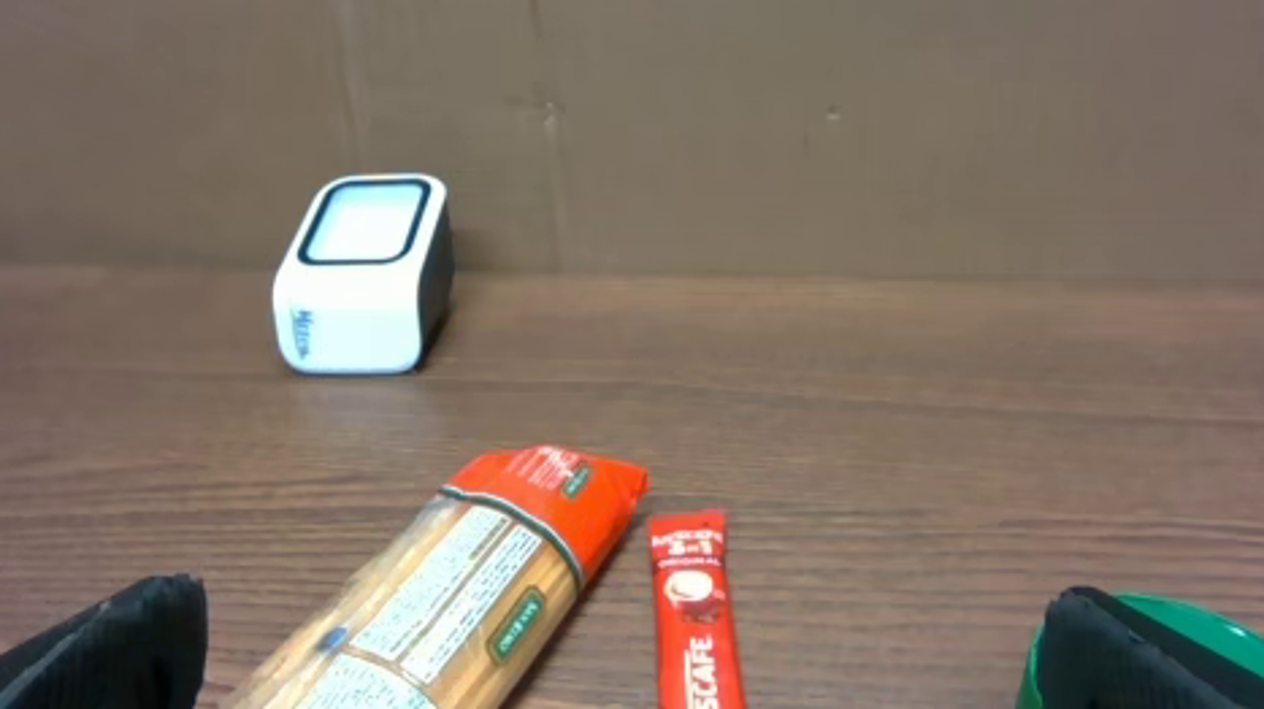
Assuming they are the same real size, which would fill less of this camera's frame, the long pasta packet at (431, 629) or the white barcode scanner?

the white barcode scanner

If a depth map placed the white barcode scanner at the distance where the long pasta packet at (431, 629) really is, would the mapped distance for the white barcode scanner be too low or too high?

too low

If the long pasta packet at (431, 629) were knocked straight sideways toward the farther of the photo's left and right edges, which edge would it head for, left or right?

right

